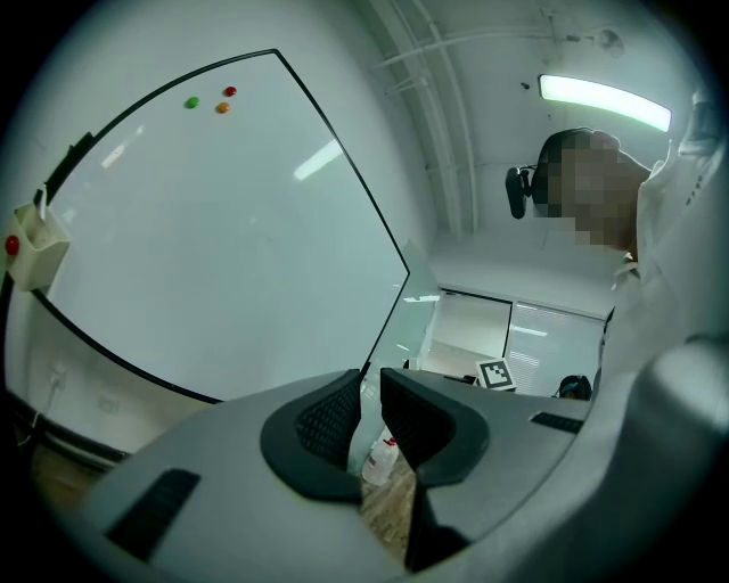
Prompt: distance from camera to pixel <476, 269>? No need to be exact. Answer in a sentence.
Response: From the lens, pixel <476, 269> is about 207 cm away.

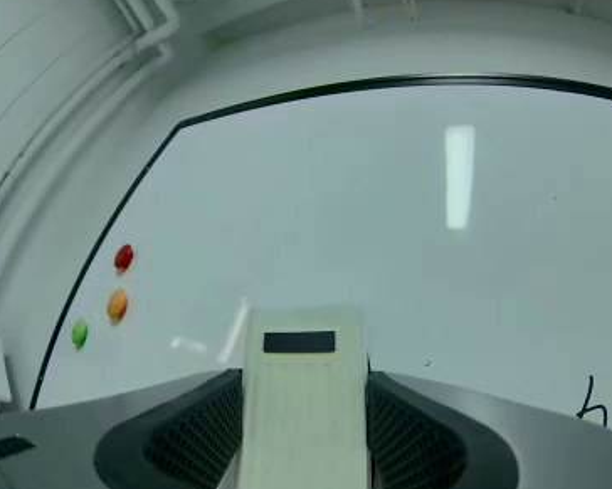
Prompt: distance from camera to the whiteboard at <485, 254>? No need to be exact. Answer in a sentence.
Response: From the lens, the whiteboard at <485, 254> is about 12 cm away.

